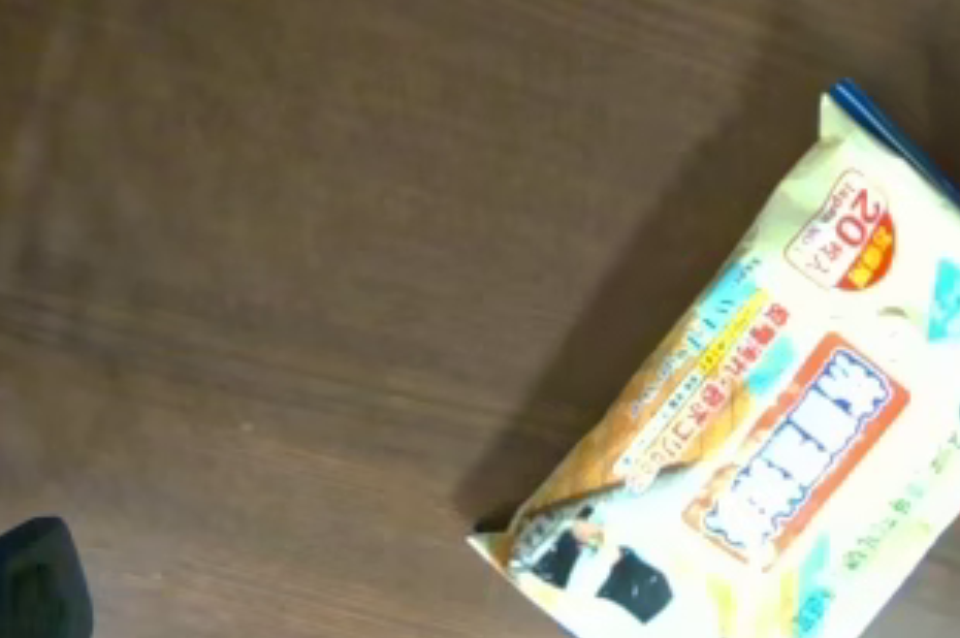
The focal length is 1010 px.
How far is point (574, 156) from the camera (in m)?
0.38
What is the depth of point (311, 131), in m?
0.37
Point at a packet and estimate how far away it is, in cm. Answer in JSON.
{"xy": [729, 524], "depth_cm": 34.6}
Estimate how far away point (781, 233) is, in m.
0.35
